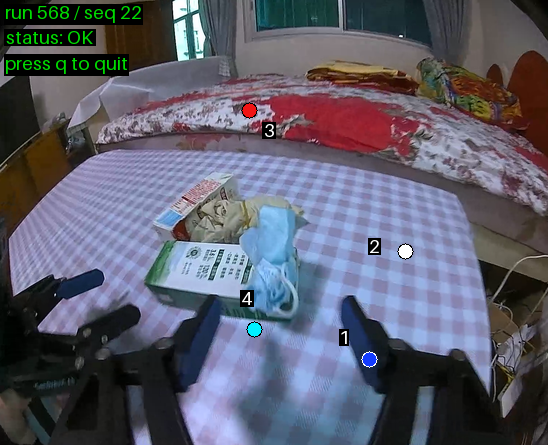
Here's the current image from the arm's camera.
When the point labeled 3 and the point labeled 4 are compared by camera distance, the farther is the point labeled 3.
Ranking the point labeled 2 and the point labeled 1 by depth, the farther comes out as the point labeled 2.
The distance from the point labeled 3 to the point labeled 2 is 16.4 in.
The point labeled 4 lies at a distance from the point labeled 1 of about 4.6 in.
